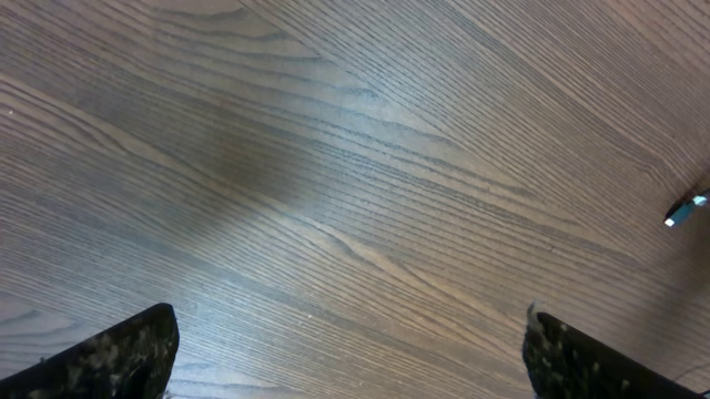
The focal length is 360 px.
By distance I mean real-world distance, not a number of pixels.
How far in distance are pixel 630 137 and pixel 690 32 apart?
0.359 ft

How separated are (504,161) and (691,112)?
217 mm

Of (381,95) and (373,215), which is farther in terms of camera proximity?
(373,215)

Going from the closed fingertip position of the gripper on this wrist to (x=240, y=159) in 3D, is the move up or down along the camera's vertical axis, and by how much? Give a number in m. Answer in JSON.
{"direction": "up", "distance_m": 0.066}

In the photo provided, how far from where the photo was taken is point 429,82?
0.304 meters

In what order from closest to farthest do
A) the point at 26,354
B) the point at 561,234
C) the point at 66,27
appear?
1. the point at 66,27
2. the point at 26,354
3. the point at 561,234

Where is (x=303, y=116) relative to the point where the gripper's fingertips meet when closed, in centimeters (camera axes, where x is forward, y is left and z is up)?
(19.5, 4.2, 10.1)

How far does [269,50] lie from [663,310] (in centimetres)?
53.1

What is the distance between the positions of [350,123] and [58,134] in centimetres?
21.4

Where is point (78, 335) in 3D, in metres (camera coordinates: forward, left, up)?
(0.296, 0.231, -0.112)

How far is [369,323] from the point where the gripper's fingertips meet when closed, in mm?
270

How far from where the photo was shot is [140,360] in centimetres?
8.0

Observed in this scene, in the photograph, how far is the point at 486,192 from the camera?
13.45 inches

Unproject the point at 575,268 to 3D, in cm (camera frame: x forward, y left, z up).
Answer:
(38.8, -23.7, -7.5)

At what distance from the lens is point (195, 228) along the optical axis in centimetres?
29.4

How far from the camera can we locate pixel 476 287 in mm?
367

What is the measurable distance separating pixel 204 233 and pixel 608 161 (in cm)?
39.2

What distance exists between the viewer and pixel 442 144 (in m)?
0.320

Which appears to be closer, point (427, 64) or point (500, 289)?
point (427, 64)

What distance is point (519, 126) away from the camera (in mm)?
332

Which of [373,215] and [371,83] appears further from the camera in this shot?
[373,215]

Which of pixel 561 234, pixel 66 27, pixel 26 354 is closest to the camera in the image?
pixel 66 27

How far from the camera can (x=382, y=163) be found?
1.027 feet

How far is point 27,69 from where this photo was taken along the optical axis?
0.801 ft

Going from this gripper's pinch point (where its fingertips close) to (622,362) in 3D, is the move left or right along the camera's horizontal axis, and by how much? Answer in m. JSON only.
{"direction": "right", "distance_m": 0.050}

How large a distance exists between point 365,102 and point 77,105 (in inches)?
8.35

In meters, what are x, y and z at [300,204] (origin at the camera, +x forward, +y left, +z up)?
(0.307, 0.048, -0.004)
